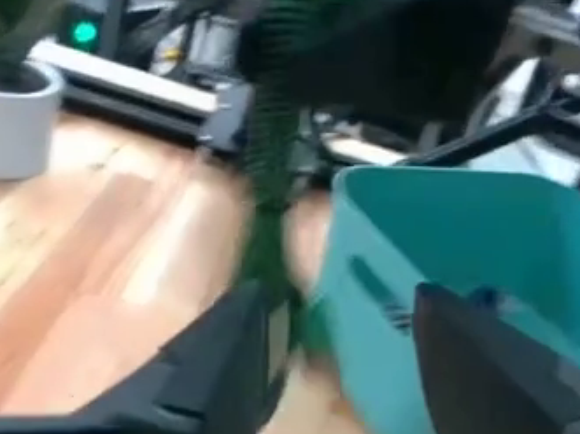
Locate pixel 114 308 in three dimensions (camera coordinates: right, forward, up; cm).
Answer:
(-11.7, 38.2, -6.2)

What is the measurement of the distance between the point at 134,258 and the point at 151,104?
27.8cm

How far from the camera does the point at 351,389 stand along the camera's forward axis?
0.357m

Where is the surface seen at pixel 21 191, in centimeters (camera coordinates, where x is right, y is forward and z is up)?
(-21.8, 46.4, 2.1)

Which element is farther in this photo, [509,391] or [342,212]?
[342,212]

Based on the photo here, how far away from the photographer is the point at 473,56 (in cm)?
16.6

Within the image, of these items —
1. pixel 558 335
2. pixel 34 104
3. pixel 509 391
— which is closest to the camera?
pixel 509 391

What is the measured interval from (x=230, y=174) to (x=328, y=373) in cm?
27.5

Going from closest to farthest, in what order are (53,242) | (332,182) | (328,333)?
(328,333), (53,242), (332,182)

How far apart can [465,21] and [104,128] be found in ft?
1.656

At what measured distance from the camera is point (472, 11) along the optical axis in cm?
15.9

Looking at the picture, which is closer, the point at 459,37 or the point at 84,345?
the point at 459,37

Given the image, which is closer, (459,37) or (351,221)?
(459,37)

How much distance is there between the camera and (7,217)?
0.430 m

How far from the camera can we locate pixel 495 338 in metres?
0.081

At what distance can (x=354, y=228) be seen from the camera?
32.9cm

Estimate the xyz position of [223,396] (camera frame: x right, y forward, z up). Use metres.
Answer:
(-0.008, 0.070, -0.022)

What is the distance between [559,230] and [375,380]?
0.879 feet

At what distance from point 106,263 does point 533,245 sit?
1.207ft

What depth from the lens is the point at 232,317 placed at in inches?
3.47

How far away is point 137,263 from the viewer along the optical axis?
430 millimetres

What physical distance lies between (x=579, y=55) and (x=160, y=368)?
164mm

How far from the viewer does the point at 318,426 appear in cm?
34.7
